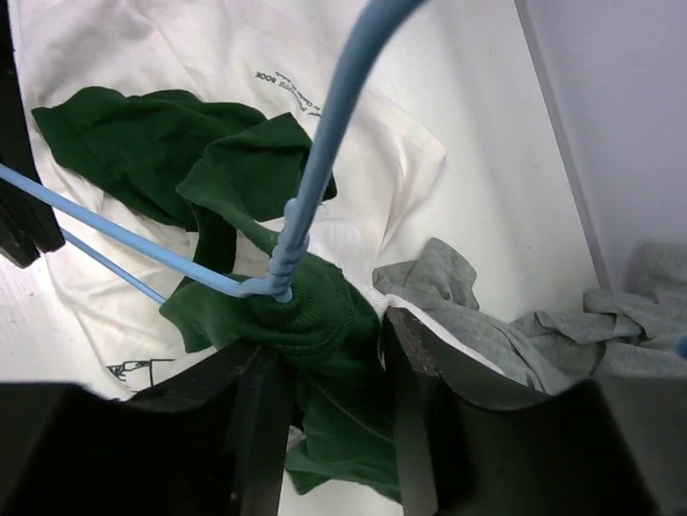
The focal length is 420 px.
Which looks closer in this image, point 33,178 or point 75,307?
point 33,178

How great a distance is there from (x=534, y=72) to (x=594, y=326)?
0.322 m

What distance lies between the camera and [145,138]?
0.354m

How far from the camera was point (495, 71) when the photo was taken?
515 millimetres

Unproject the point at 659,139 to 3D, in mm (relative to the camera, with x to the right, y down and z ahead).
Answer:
(356, -130, 465)

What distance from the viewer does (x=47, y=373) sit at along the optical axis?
0.347 m

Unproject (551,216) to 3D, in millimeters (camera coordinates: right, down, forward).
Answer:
(267, -50, 531)

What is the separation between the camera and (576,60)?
51.9 cm

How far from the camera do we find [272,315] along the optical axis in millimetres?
113

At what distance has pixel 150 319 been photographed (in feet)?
1.185

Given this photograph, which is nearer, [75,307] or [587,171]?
[75,307]

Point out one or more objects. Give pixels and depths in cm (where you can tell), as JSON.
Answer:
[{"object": "green collar", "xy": [311, 311], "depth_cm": 11.4}, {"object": "hook", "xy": [344, 97]}]

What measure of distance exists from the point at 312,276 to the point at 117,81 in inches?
14.22

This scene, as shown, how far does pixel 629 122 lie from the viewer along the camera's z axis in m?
0.488

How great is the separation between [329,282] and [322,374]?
0.091 ft

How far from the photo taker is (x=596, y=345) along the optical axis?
1.512ft

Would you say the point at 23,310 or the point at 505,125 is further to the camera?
the point at 505,125

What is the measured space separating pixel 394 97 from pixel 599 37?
25.5 centimetres
